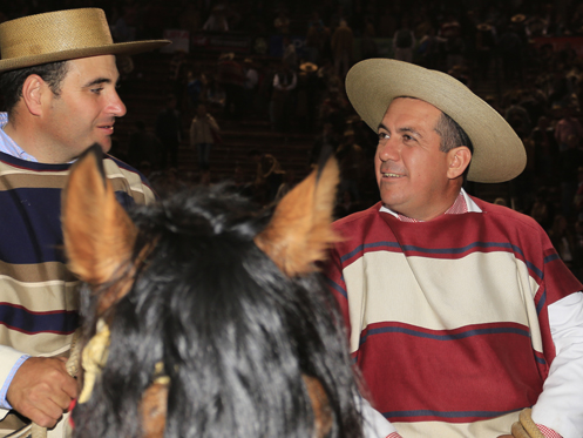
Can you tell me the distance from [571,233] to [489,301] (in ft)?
35.2

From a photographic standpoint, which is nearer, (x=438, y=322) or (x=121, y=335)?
(x=121, y=335)

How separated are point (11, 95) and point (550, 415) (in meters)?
2.02

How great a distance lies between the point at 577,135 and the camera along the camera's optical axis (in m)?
13.7

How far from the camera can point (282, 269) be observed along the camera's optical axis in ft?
3.59

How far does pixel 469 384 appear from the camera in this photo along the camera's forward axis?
7.38 feet

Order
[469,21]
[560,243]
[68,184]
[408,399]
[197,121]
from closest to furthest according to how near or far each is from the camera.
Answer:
[68,184] < [408,399] < [560,243] < [197,121] < [469,21]

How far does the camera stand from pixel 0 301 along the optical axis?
6.57 feet

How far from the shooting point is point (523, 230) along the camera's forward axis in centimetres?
248

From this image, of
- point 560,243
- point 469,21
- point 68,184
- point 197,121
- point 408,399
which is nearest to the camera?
point 68,184

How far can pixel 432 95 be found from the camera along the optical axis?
2564mm

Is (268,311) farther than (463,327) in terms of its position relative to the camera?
No

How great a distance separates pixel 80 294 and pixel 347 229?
1.41 metres

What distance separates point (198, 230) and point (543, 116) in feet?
46.2

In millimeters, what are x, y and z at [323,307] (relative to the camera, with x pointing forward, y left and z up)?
(1121, -51, -141)

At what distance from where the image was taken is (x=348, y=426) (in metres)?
1.09

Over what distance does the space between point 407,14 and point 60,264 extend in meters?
20.7

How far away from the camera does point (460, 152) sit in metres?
2.66

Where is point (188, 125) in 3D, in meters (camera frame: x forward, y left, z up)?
(16.30, 2.40, 2.19)

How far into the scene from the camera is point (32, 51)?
231 centimetres

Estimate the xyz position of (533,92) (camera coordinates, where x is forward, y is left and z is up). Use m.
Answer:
(15.31, -5.34, 2.80)

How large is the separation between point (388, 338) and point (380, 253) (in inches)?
12.0

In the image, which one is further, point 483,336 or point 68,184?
point 483,336
